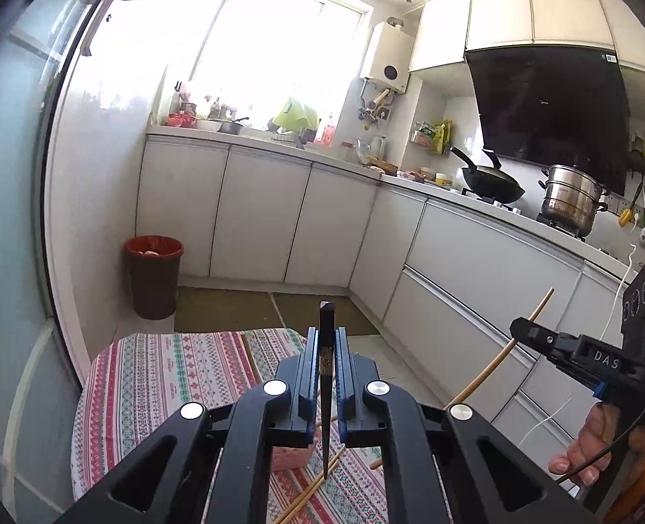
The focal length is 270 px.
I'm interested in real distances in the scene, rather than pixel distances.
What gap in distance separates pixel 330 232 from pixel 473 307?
838mm

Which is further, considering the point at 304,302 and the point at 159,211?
the point at 304,302

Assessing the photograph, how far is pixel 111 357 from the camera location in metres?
0.423

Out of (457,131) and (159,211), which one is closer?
(159,211)

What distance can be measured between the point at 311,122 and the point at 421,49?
96.0 centimetres

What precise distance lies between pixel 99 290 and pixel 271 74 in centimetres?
170.0

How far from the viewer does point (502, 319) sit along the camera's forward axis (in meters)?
0.718

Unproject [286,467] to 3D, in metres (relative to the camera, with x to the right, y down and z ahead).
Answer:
(-0.062, 0.337, 0.340)

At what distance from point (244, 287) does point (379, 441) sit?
4.597 feet

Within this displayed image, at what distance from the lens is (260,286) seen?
1.425 meters

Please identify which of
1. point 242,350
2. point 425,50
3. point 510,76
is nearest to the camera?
point 242,350

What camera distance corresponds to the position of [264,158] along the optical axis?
115.2 centimetres

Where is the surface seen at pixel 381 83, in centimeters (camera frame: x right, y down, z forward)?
(41.7, -130.3, 160.0)

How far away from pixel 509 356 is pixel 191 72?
7.430ft

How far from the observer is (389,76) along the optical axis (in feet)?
5.050

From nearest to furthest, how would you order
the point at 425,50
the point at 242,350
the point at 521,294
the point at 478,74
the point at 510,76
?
the point at 242,350 → the point at 521,294 → the point at 510,76 → the point at 478,74 → the point at 425,50

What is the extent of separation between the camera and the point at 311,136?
1.694 meters

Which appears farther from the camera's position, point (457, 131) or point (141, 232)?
point (457, 131)

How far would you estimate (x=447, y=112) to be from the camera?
1594 millimetres

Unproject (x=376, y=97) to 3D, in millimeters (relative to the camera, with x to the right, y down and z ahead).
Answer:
(390, -1224, 1681)

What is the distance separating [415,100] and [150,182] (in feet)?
5.624

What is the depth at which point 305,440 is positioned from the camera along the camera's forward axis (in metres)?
0.064

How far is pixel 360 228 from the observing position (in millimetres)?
1487
